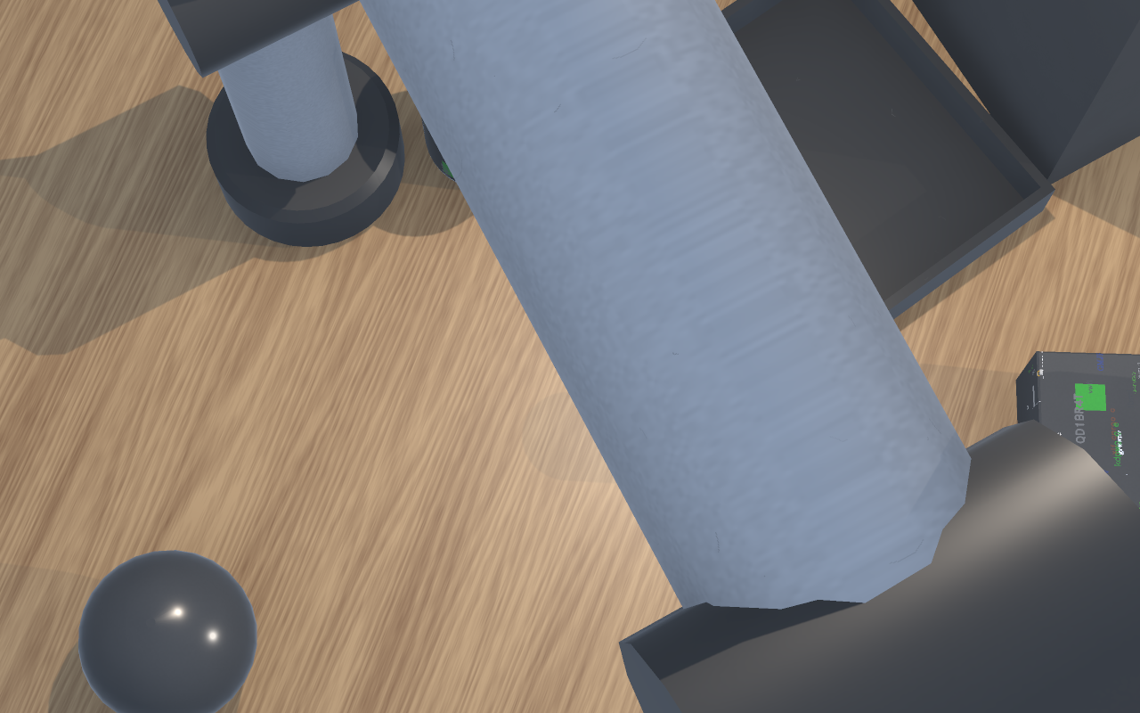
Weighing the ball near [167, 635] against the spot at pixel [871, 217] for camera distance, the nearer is the ball near [167, 635].
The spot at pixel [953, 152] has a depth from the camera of 86.3 cm.
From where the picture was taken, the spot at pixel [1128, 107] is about 81.4 cm away.
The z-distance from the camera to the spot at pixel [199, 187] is 86.2 cm.
